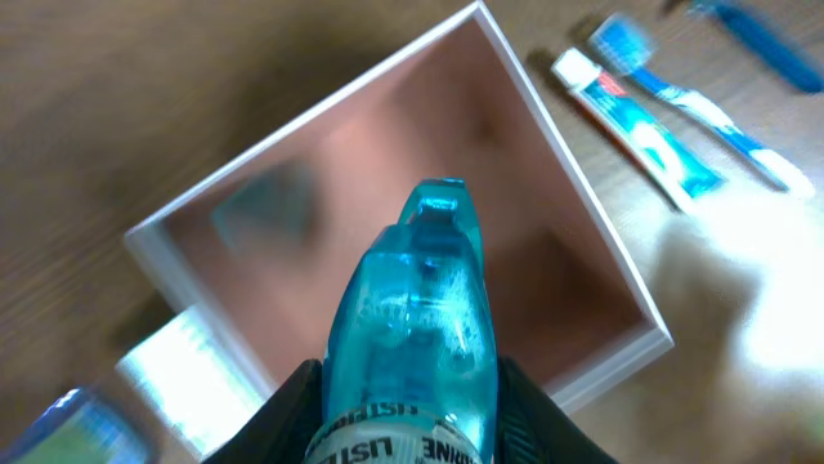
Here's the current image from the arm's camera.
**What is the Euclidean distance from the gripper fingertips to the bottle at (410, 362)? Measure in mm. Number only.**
21

